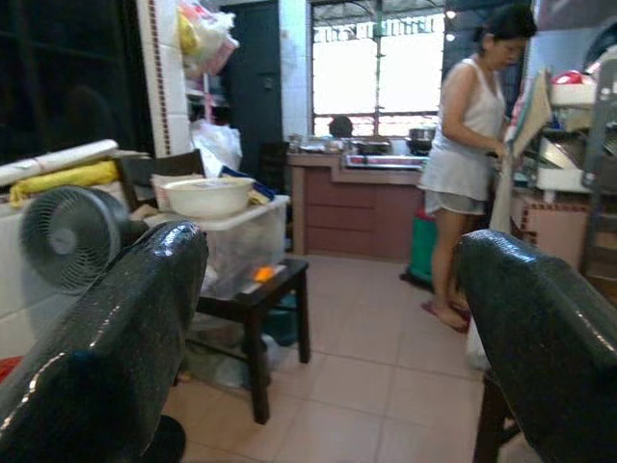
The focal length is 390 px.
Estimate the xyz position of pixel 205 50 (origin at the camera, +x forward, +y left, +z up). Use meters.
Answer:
(1.517, 0.400, 0.680)

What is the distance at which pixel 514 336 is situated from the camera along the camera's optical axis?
77 millimetres

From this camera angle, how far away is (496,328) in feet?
0.273

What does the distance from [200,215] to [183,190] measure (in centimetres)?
8.2

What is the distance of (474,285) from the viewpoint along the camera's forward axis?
93 millimetres

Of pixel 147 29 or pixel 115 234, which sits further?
pixel 147 29

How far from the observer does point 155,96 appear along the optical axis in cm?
131.3

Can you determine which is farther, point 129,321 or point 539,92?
point 539,92

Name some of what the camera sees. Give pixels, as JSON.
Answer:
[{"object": "person", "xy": [468, 145]}, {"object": "kitchen counter", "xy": [362, 177]}]

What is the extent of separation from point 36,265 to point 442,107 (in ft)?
5.030

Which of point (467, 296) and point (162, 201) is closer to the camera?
point (467, 296)

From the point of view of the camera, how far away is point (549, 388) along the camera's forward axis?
6.8 cm

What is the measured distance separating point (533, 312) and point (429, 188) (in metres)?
1.736

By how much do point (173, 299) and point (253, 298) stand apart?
1.082 m

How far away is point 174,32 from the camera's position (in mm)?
1347

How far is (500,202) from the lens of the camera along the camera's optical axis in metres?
1.235

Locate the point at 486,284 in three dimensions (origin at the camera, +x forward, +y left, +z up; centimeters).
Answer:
(8.8, -4.0, -1.3)

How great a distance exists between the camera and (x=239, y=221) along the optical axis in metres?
1.090
